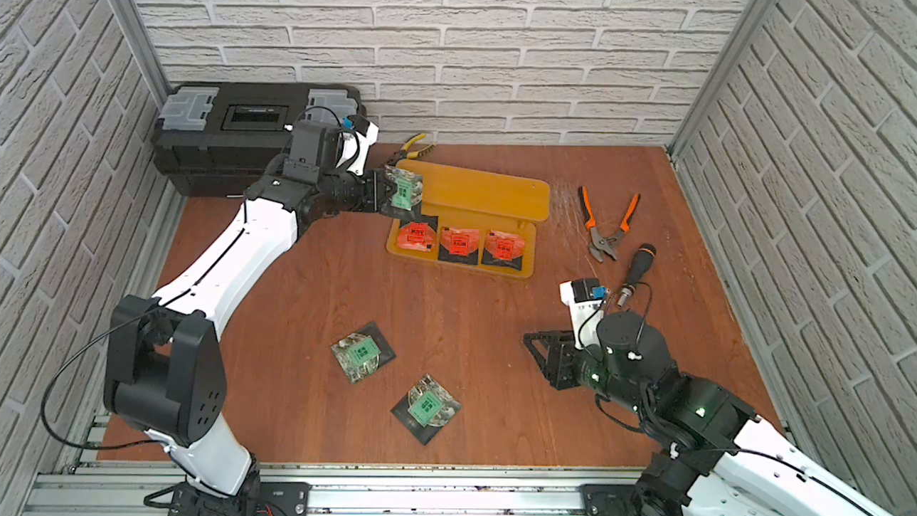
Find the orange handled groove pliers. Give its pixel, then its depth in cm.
(600, 246), 104.7 cm
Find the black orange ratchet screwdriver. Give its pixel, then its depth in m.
(647, 251), 1.013 m
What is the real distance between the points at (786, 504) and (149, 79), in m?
1.210
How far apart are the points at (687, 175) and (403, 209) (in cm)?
78.4
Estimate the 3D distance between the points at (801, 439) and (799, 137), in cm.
51.4
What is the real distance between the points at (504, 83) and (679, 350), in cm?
62.9
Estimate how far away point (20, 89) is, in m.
0.724
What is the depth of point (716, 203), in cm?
113.1
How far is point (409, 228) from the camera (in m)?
1.067
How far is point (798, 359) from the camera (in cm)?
89.1
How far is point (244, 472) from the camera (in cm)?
65.3
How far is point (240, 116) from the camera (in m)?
1.048
